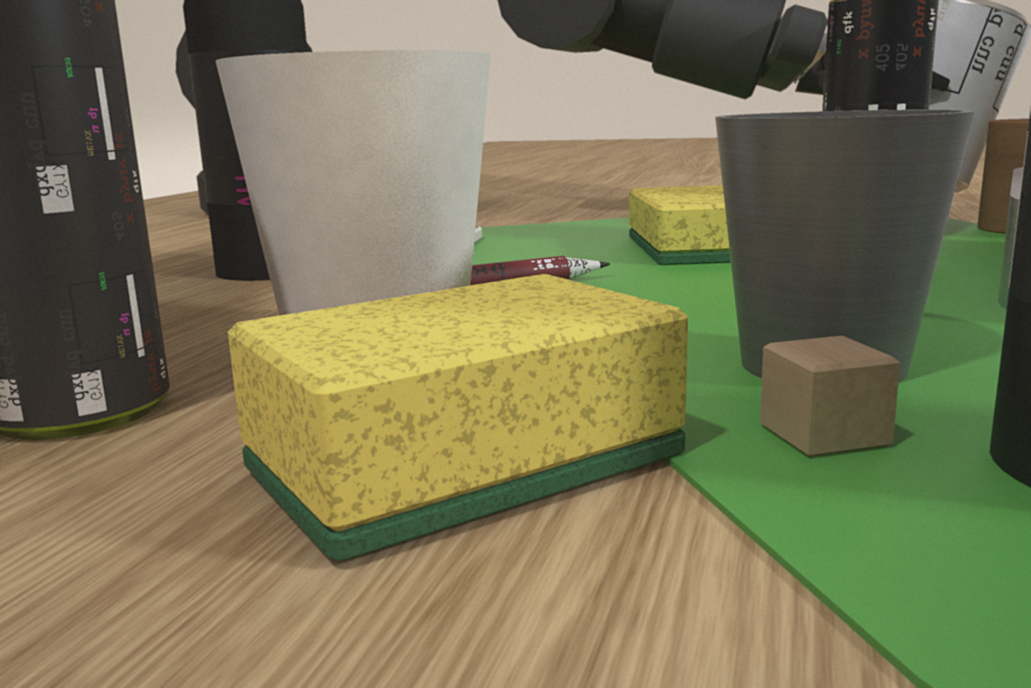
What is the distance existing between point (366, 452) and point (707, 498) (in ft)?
0.26

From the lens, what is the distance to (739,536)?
181 mm

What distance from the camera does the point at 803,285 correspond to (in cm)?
25.3

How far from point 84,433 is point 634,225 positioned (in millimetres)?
355

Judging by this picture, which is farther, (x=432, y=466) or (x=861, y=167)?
(x=861, y=167)

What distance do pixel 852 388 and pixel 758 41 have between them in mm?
413

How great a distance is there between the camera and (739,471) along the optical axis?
20.8 cm

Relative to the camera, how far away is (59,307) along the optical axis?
236 millimetres

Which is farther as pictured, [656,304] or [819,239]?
[819,239]

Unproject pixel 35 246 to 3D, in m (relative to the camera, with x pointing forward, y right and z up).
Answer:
(0.231, -0.125, 0.026)

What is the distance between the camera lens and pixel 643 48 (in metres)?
0.59

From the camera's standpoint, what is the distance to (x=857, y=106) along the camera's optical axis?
1.484 feet

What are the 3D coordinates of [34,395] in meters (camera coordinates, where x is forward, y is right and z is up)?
(0.240, -0.131, -0.014)

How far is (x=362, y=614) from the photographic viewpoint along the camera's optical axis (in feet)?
0.52

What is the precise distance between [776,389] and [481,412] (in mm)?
85

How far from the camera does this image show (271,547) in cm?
18.3

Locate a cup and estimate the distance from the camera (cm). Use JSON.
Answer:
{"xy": [361, 169], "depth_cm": 27.0}

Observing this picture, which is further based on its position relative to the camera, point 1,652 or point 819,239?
point 819,239
